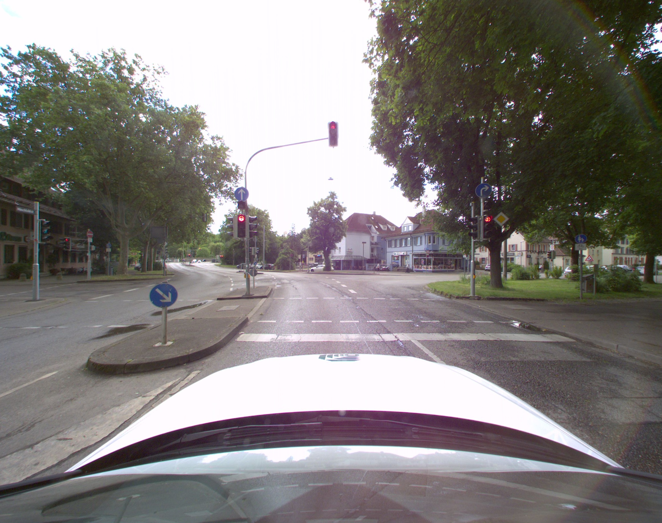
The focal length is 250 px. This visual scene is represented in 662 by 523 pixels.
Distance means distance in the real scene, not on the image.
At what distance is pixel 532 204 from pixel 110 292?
22526 mm

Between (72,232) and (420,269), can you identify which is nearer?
(72,232)

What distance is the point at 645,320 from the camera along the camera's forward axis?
6.65m

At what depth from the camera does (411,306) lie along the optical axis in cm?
845

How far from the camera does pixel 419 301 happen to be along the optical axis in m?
9.69

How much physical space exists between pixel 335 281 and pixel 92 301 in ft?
43.9

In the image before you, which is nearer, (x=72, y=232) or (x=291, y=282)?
(x=291, y=282)

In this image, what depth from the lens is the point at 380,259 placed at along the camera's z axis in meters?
61.0

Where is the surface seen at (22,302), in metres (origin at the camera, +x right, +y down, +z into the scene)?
(-12.48, 1.68, 9.86)

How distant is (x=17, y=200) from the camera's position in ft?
73.6

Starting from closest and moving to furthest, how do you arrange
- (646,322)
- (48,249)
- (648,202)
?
1. (646,322)
2. (648,202)
3. (48,249)

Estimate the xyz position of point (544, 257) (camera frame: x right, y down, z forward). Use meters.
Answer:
(43.62, -0.56, 51.84)

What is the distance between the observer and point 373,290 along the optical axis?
13.2 meters

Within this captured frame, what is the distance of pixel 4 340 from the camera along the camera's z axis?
202 inches

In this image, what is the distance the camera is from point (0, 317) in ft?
23.4

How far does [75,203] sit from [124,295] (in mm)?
21643

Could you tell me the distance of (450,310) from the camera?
7.84 meters

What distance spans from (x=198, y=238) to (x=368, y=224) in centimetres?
3759

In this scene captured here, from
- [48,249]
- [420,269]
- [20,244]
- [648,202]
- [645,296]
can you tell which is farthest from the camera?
[420,269]

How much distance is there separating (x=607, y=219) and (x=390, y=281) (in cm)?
1937

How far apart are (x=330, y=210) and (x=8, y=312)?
31290 mm

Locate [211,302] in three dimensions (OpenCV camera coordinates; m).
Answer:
(-4.87, 1.64, 9.70)

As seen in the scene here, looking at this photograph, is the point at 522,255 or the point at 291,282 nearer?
the point at 291,282
